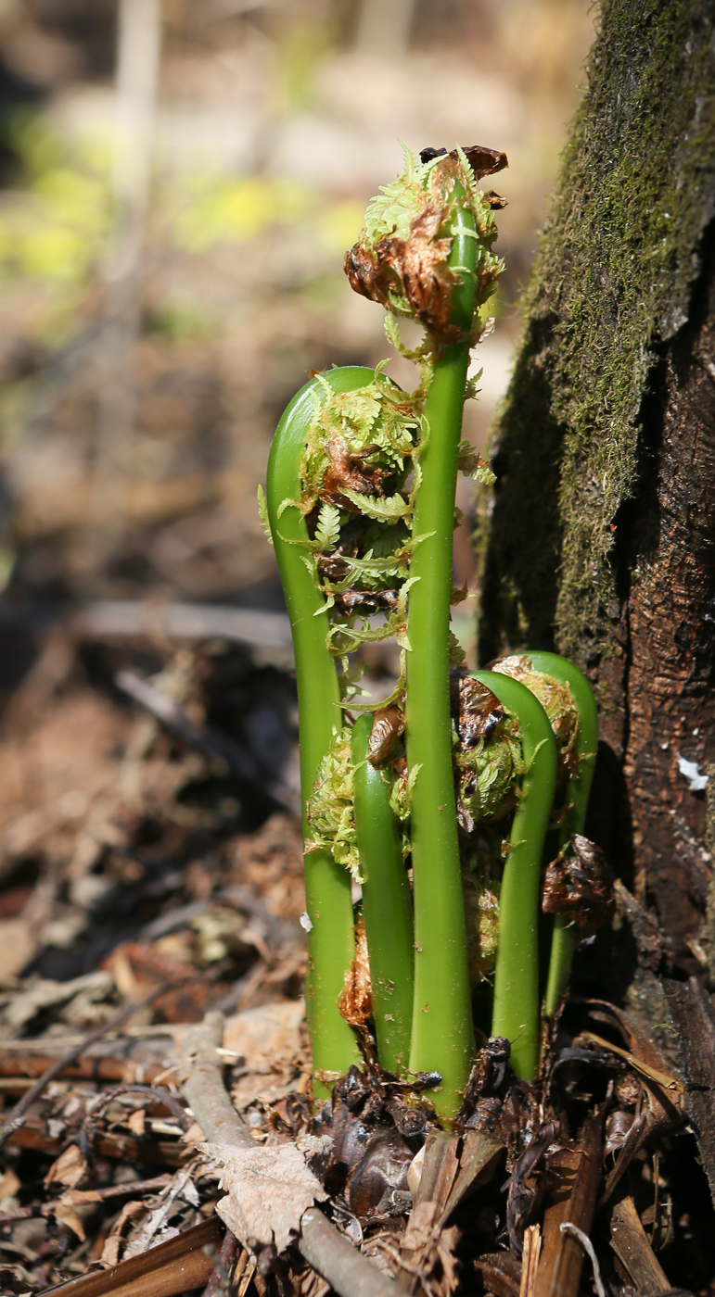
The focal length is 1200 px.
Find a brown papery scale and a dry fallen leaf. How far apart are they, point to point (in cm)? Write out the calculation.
Brown papery scale: at (357, 983), depth: about 20.8 cm
Dry fallen leaf: at (265, 1190), depth: about 19.7 cm
Gap across the image: about 3.5 cm
Depth gap = 20.8 - 19.7 = 1.1 cm
Straight-line distance = sqrt(gap across the image^2 + depth gap^2) = sqrt(3.5^2 + 1.1^2) = 3.7 cm
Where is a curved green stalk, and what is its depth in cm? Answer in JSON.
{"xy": [432, 723], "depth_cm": 19.0}
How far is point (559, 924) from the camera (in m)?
0.213
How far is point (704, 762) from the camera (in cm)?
22.6
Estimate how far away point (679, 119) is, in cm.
18.8
